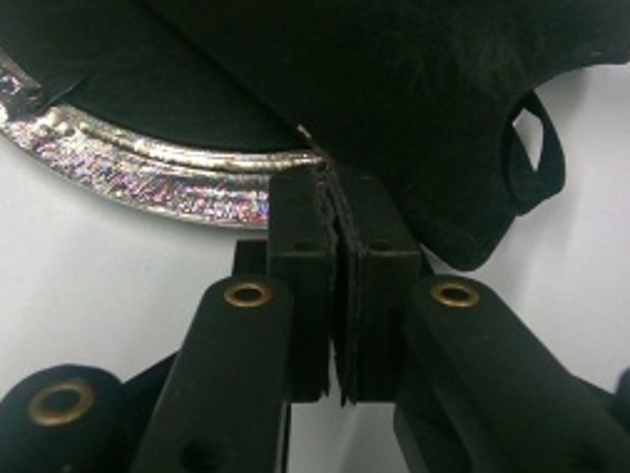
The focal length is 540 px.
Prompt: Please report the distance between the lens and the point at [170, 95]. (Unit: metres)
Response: Around 0.11 metres

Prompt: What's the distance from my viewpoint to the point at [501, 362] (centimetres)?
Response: Around 6 centimetres

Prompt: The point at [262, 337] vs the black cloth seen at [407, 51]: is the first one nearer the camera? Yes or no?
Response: Yes

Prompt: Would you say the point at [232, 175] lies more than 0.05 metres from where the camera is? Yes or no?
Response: Yes

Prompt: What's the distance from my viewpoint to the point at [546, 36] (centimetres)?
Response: Around 10 centimetres

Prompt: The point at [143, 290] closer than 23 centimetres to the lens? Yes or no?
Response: Yes

